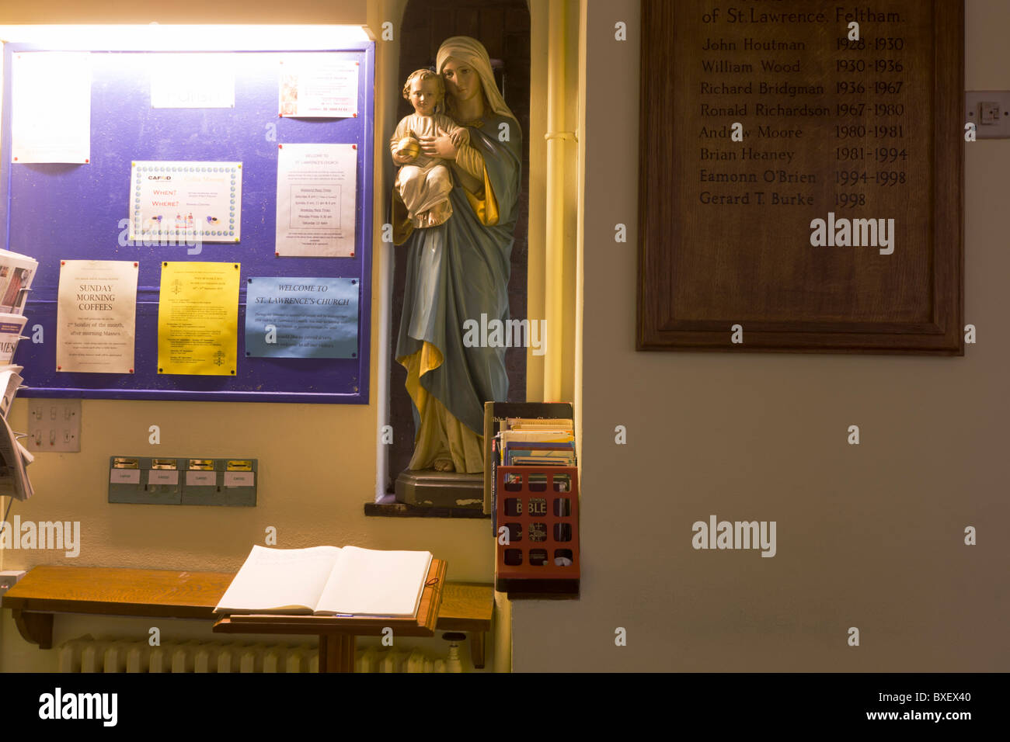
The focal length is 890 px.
Measured from the camera, the closer of pixel column 935, row 372 and the statue of virgin mary at column 460, row 267 is pixel column 935, row 372.
The nearer to the camera, of the open book on lectern at column 327, row 583 and the infant jesus figure at column 416, row 164, is the open book on lectern.
Straight-line distance, the white radiator at column 223, row 657 to the infant jesus figure at column 416, row 164: 1.53 metres.
Between pixel column 885, row 395 and the white radiator at column 223, row 657, the one that lies farther from the camera is the white radiator at column 223, row 657.
Measured from the camera, the wooden lectern at column 344, row 626 is 1.82 metres away.
The distance between the lens and pixel column 332, row 481 is 2.65 metres.
